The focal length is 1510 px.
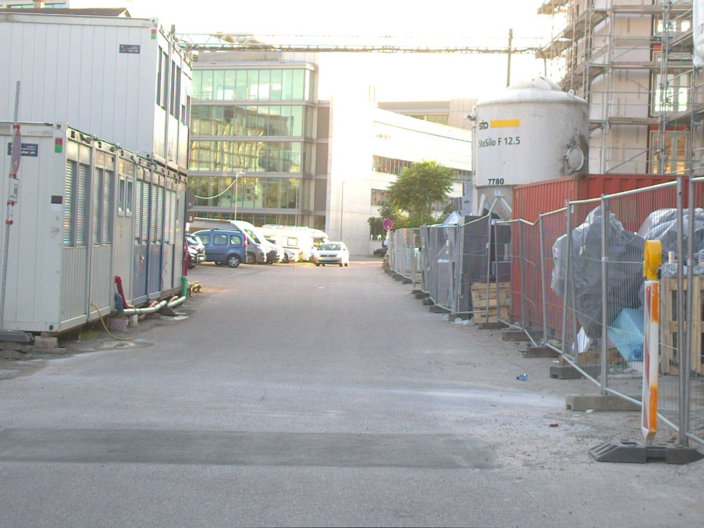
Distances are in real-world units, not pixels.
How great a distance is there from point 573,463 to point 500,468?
57cm

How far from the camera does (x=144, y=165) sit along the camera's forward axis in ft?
88.9

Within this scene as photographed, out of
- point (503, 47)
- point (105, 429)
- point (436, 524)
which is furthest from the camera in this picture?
point (503, 47)

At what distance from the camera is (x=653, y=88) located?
55104 mm

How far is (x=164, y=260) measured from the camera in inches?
1191

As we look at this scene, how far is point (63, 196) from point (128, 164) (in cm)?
476

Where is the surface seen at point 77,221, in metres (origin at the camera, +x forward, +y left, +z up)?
(20.31, 3.70, 0.57)

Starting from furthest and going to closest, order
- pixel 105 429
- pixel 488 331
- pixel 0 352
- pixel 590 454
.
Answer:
pixel 488 331
pixel 0 352
pixel 105 429
pixel 590 454

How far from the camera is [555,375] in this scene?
18.2m

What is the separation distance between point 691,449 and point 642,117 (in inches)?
1793

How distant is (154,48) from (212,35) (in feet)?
27.7

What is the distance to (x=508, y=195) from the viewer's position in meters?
32.4

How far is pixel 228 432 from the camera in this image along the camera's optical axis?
12216 mm

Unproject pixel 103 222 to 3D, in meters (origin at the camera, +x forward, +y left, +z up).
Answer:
(22.55, 3.72, 0.61)

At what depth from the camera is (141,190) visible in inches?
1061

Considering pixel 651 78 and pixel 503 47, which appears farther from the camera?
pixel 651 78

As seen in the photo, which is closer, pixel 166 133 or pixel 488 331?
pixel 488 331

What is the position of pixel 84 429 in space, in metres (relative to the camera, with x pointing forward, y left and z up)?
(12.21, 2.17, -1.33)

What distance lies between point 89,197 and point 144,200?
5827 mm

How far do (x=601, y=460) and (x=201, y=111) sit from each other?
89.3 feet

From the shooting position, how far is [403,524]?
8.29 meters

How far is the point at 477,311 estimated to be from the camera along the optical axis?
30238mm
